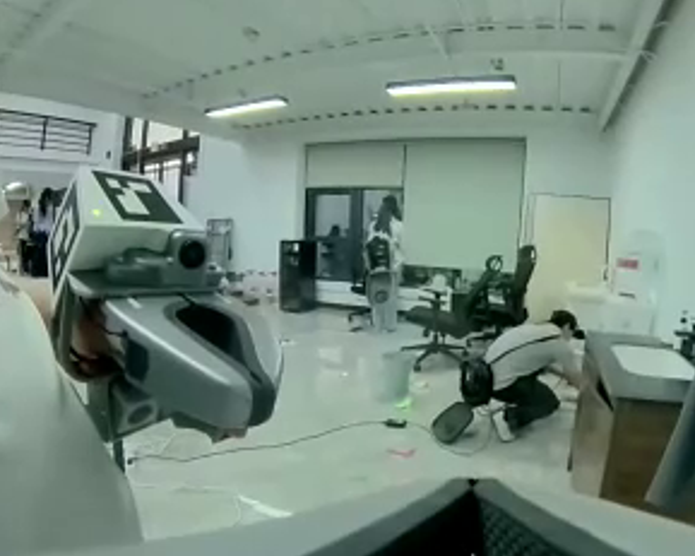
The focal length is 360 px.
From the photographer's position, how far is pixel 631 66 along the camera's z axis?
6.827ft

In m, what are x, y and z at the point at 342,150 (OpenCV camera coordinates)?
(-0.122, -1.806, 5.199)

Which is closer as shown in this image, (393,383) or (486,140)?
(393,383)

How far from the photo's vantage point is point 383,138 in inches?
189.88

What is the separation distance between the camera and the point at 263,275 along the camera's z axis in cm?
598.8

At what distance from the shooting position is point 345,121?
16.647 feet

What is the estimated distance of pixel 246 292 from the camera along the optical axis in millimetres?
6209

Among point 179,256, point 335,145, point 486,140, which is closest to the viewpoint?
point 179,256

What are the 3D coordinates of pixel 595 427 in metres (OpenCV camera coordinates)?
(0.788, 0.507, 0.948)

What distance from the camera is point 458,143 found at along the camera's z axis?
4355mm

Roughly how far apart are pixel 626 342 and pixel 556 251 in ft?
8.80

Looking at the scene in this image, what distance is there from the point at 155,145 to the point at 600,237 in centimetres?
684.2

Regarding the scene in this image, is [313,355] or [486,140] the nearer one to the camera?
[313,355]

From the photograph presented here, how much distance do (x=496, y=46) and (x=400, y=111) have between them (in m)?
2.21

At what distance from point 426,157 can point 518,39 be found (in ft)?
7.21

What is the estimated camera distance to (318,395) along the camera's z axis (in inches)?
102.77

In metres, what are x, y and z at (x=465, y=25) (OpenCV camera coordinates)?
(0.818, -2.094, 2.553)

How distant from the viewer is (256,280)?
6.08 m

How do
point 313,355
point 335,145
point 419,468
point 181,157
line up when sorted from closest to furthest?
point 419,468 → point 313,355 → point 335,145 → point 181,157

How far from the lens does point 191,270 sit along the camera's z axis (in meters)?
0.23

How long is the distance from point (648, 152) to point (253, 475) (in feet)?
10.51

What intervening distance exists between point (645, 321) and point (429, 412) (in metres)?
1.50

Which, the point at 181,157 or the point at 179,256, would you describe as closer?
the point at 179,256
